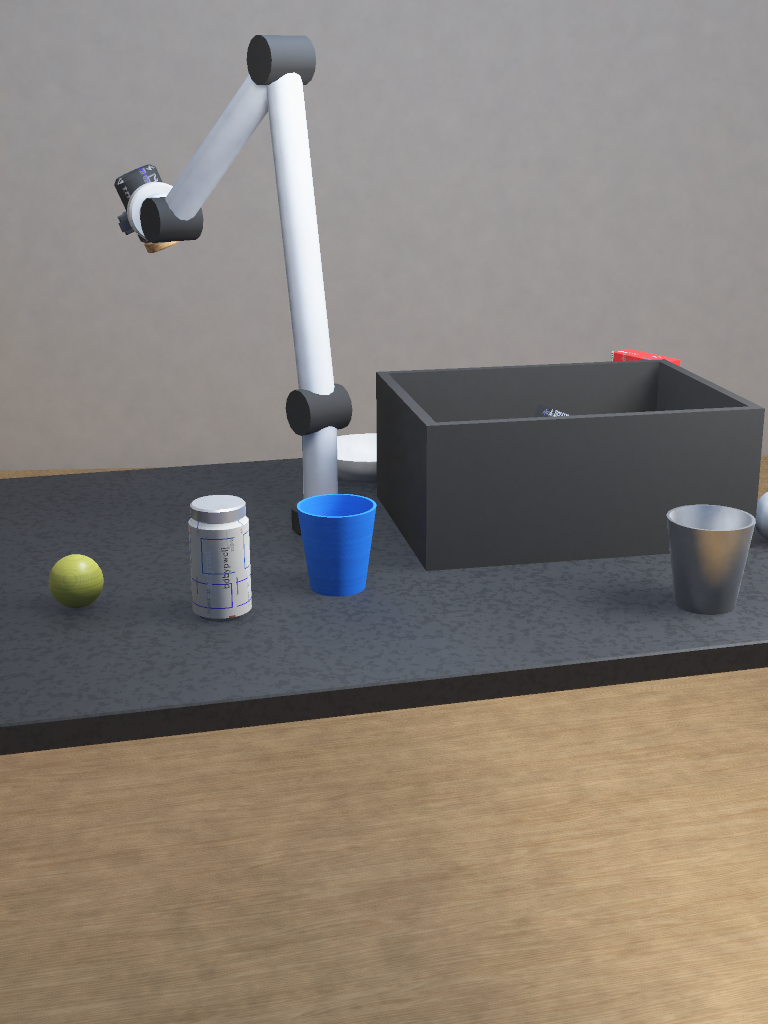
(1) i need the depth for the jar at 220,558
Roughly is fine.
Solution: Approximately 1.4 m.
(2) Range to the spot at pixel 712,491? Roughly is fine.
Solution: Approximately 1.6 m.
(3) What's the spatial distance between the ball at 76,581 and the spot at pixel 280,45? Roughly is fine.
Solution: Approximately 0.6 m.
